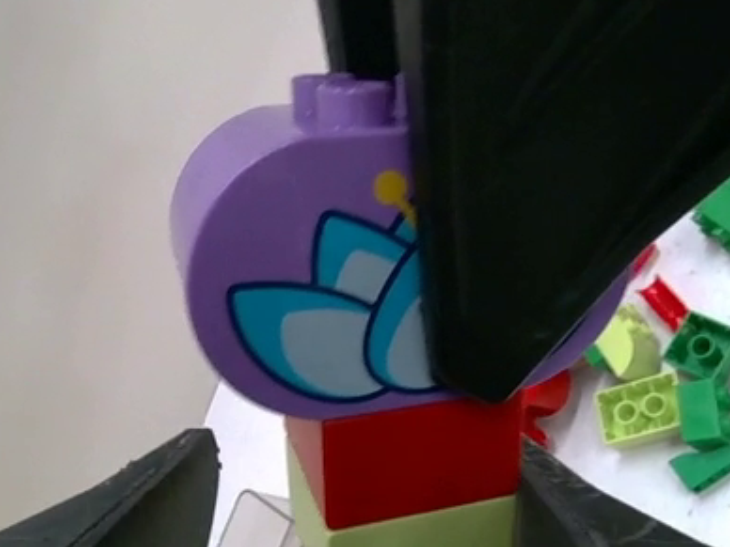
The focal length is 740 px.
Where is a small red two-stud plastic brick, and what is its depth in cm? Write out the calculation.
Position in the image: (661, 297)
Endpoints: (649, 285), (682, 323)
Size in the image = sqrt((682 - 649)^2 + (323 - 285)^2) = 50 px
Real size ≈ 2.9 cm
Depth = focal length * real size / size in the image = 740 * 2.9 / 50 = 42.9 cm
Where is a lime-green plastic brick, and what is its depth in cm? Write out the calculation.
Position in the image: (640, 412)
Endpoints: (601, 422), (675, 402)
Size in the image = sqrt((675 - 601)^2 + (422 - 402)^2) = 77 px
Real size ≈ 4.3 cm
Depth = focal length * real size / size in the image = 740 * 4.3 / 77 = 41.3 cm
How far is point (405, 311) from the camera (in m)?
0.10
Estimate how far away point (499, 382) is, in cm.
10.2
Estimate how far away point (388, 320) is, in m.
0.10
